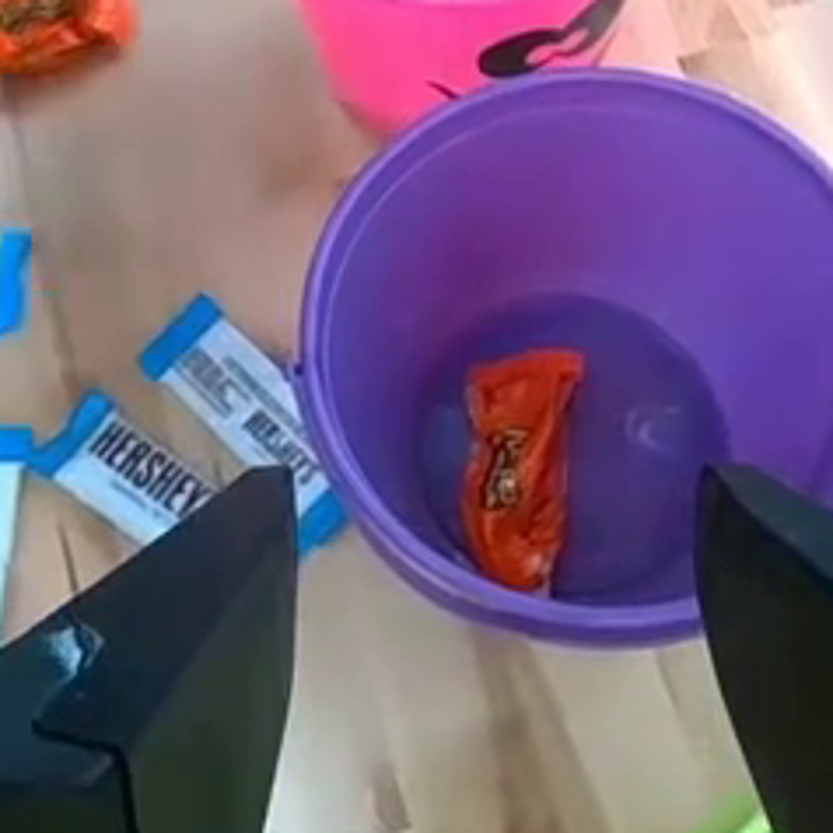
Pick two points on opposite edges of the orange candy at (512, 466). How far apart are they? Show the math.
Actual span ~ 3.0 cm
Edges: (472, 463), (566, 472)
Span in pixels = sqrt((566 - 472)**2 + (472 - 463)**2) = 94 px
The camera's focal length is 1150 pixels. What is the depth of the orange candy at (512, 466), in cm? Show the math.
Depth = focal length * actual span / span in pixels = 1150 * 3.0 / 94 = 36.7 cm
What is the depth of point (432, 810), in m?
0.347
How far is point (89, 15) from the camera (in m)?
0.441
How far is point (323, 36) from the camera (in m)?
0.382
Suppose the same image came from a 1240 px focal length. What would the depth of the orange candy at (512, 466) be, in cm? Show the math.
Depth = focal length * actual span / span in pixels = 1240 * 3.0 / 94 = 39.6 cm
